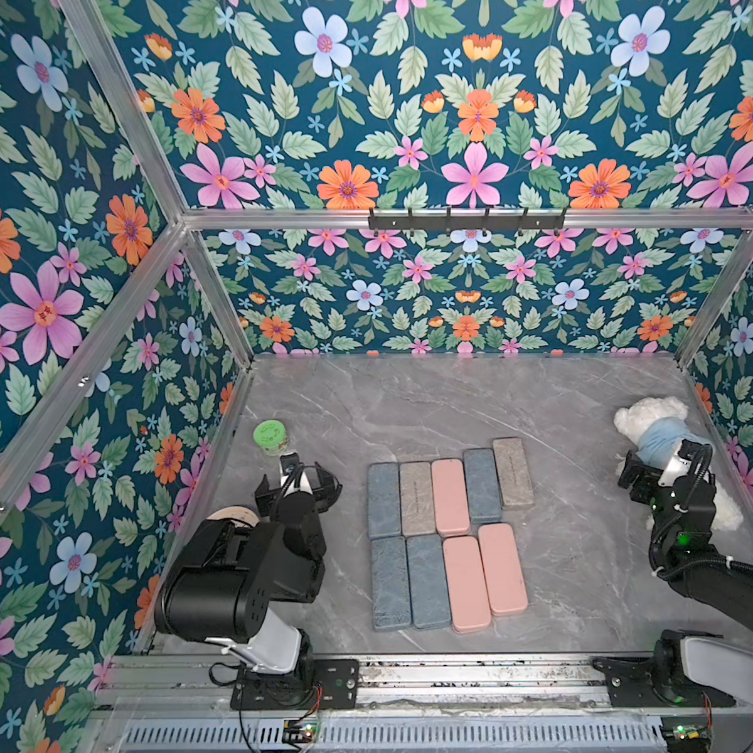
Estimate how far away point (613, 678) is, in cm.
74.9
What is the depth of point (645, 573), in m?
0.864
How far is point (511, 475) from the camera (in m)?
0.960
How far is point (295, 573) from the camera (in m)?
0.648
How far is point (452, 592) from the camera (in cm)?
81.6
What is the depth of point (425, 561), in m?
0.851
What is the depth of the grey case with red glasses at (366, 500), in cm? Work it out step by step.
Actual size ≈ 13.7 cm
Endpoints: (366, 468), (366, 533)
Apparent size = 533 - 468 = 65 px
Focal length ≈ 460 px
Depth = focal length × actual size / apparent size = 460 × 13.7 / 65 = 97.0 cm
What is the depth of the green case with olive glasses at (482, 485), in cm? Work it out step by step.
Actual size ≈ 16.5 cm
Endpoints: (476, 447), (487, 523)
Apparent size = √((487 - 476)² + (523 - 447)²) = 77 px
Depth = focal length × actual size / apparent size = 460 × 16.5 / 77 = 98.6 cm
